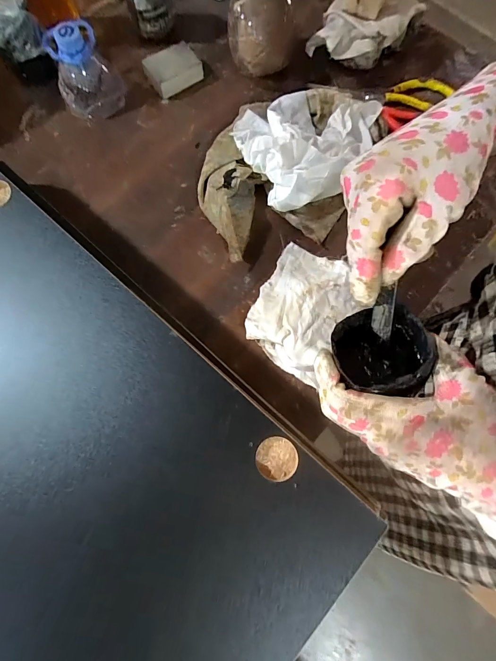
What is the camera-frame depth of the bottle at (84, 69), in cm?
44.0
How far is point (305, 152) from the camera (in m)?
0.40
